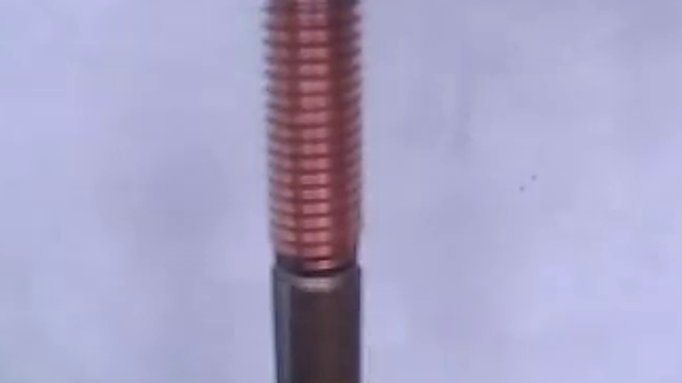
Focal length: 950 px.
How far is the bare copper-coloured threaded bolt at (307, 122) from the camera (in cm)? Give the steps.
Real size ≈ 1.0 cm
Opposite edges: (267, 123), (358, 122)
Apparent size = sqrt((358 - 267)^2 + (123 - 122)^2) = 91 px
Distance from the camera = focal length * real size / apparent size = 950 * 1.0 / 91 = 10.4 cm
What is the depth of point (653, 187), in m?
0.160
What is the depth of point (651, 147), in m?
0.158
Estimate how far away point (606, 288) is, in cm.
16.7
